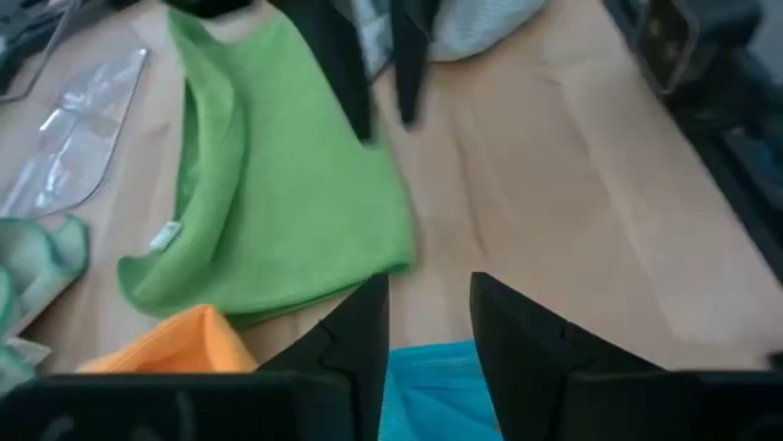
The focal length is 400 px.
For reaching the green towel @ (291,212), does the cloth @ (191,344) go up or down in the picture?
up
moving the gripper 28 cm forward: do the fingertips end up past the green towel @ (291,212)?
yes
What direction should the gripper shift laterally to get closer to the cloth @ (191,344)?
left
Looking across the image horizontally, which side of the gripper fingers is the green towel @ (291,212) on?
left
